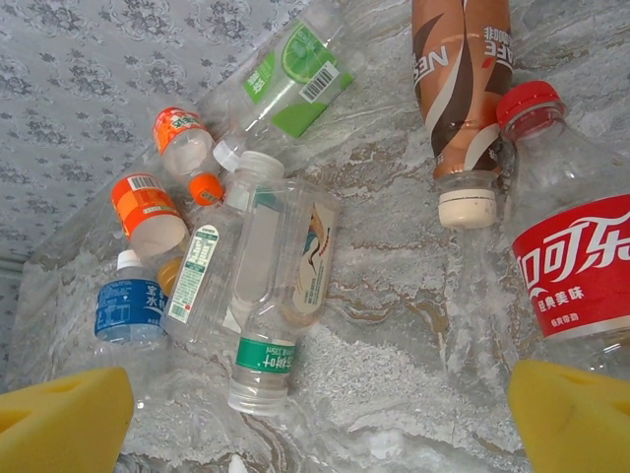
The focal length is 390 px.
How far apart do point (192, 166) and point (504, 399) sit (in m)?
0.336

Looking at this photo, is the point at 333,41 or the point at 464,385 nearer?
the point at 464,385

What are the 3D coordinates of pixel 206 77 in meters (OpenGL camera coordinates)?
(-0.143, 0.206, -0.495)

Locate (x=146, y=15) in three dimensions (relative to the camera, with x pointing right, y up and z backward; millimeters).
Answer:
(-185, 241, -413)

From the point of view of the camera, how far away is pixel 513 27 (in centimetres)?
26.1

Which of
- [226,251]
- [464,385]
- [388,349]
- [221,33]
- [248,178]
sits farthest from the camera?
[221,33]

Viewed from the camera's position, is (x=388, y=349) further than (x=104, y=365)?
No

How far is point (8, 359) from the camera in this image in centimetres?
64.1

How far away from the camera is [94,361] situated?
1.548 ft

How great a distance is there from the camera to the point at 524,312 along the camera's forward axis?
212 millimetres

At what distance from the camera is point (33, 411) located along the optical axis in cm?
6.9

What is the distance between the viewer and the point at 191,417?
345 millimetres

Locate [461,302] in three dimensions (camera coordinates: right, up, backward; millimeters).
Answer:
(88, -40, -233)

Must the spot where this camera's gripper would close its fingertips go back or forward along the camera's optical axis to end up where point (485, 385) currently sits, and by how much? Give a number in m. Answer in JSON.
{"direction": "forward", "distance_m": 0.120}

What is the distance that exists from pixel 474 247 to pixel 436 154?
0.062m

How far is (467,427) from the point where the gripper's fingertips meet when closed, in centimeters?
16.2

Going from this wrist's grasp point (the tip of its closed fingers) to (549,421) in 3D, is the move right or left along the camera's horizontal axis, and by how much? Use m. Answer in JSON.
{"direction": "right", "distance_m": 0.048}

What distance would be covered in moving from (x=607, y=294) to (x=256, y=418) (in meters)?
0.254

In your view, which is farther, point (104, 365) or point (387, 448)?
point (104, 365)

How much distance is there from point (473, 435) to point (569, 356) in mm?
66

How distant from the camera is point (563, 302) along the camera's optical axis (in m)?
0.155

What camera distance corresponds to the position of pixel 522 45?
10.00 inches

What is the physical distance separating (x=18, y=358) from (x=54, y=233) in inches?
8.35

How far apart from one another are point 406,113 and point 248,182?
0.453 ft

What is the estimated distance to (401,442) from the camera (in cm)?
23.2

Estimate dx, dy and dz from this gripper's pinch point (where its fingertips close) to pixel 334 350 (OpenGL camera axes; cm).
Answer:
(1.2, -4.6, -18.4)

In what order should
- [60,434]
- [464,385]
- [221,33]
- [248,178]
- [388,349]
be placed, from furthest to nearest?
1. [221,33]
2. [248,178]
3. [388,349]
4. [464,385]
5. [60,434]
